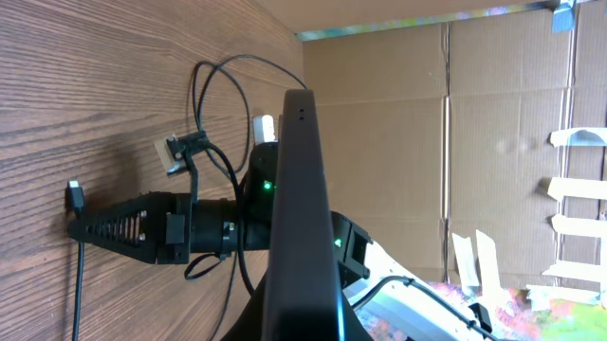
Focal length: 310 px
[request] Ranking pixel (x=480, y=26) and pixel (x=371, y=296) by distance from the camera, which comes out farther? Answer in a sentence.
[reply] Pixel (x=480, y=26) lies farther out.
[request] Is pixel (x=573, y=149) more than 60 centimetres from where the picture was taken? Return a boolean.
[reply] true
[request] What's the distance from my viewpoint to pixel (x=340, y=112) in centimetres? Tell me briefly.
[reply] Looks like 102.3 centimetres.
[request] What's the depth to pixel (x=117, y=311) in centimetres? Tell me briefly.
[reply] Somewhere near 34.3 centimetres.
